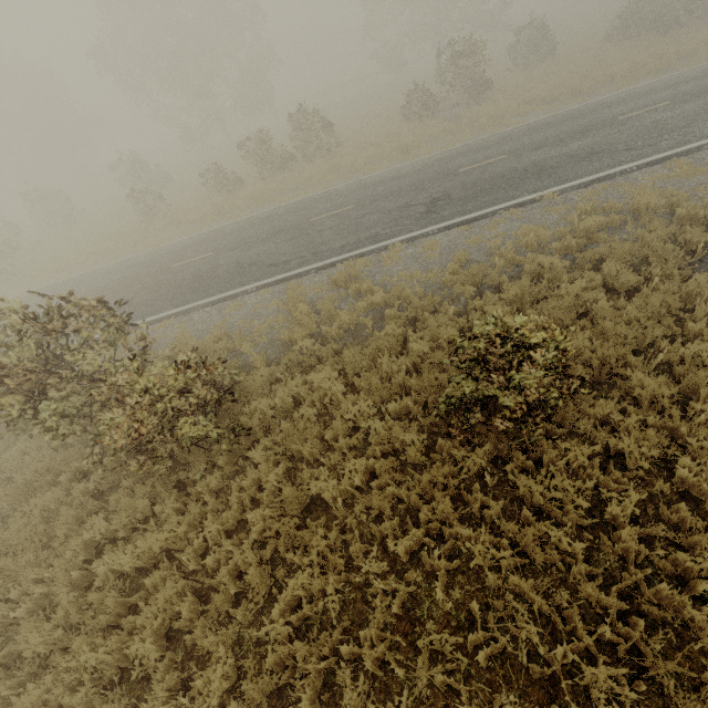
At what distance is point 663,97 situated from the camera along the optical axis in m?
13.0

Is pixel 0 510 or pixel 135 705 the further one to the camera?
pixel 0 510

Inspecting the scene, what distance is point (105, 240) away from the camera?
20.4 m

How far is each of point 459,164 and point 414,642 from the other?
1481 centimetres

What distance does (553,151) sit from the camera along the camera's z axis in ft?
40.0

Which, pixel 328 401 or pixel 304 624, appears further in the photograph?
pixel 328 401

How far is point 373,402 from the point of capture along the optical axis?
670 cm

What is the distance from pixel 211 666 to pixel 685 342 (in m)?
8.29

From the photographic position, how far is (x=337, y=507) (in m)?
5.23

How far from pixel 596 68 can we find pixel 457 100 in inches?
300

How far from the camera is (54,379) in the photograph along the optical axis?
6152 mm

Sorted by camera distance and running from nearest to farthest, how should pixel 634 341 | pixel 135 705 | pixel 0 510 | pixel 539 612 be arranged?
pixel 539 612, pixel 135 705, pixel 634 341, pixel 0 510

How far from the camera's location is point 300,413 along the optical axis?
6.52 m

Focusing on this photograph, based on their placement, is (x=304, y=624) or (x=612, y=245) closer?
(x=304, y=624)

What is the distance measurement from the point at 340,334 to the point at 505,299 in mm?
3715

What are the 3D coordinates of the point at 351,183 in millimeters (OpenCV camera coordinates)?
(-126, -7785, 16125)

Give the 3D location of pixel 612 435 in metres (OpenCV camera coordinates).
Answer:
(3.75, 1.18, 5.13)

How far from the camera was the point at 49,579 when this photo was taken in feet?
18.9

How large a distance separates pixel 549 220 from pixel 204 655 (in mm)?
11448

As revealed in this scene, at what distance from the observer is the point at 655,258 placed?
6918 millimetres

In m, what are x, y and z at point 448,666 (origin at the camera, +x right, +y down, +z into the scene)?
(0.95, 3.13, 3.54)

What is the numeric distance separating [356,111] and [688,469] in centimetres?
3363

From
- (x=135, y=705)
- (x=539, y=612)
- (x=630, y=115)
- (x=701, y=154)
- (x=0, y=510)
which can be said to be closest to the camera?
(x=539, y=612)
